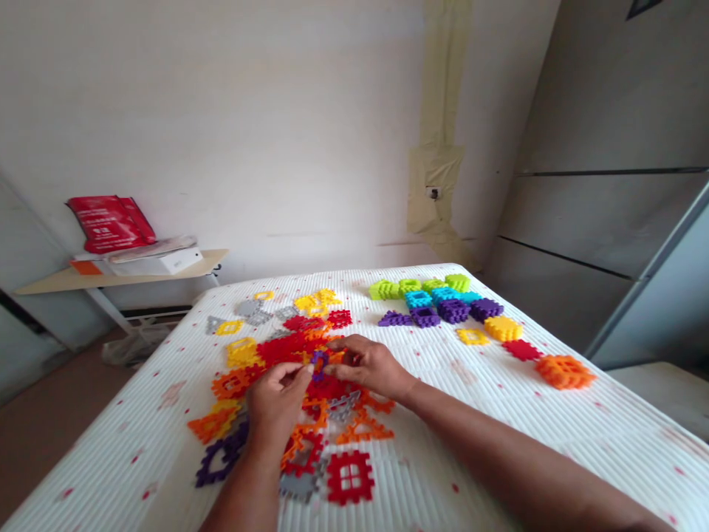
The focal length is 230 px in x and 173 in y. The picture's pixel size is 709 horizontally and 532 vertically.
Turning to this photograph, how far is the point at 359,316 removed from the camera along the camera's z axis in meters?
0.567

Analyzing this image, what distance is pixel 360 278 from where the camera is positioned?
0.741 metres

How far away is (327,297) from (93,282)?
4.589 ft

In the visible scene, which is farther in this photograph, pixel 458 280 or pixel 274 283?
pixel 274 283

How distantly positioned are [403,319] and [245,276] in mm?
1339

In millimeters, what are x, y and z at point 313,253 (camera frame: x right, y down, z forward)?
(-273, -108, 1547)

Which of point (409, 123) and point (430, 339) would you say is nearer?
point (430, 339)

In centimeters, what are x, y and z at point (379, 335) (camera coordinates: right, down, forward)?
(5.4, 19.7, 50.2)

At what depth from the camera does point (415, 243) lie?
4.962ft

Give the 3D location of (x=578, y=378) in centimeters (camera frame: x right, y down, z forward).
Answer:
(32.4, 21.6, 33.9)

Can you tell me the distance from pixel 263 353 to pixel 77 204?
4.550 ft

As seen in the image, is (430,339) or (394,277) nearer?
(430,339)

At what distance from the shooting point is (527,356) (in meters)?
0.421

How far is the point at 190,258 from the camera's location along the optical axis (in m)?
1.173

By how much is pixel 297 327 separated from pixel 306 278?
283mm

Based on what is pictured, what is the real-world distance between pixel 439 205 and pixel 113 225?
168.8 centimetres

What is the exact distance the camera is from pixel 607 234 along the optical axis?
0.674 meters

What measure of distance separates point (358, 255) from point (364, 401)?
125.2 centimetres

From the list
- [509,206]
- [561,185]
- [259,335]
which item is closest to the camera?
[259,335]

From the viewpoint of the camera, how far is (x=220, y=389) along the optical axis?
0.375 metres

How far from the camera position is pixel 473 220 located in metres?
1.390

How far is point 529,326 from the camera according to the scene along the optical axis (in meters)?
0.495

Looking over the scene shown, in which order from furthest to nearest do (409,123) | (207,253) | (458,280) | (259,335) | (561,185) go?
(207,253), (409,123), (561,185), (458,280), (259,335)
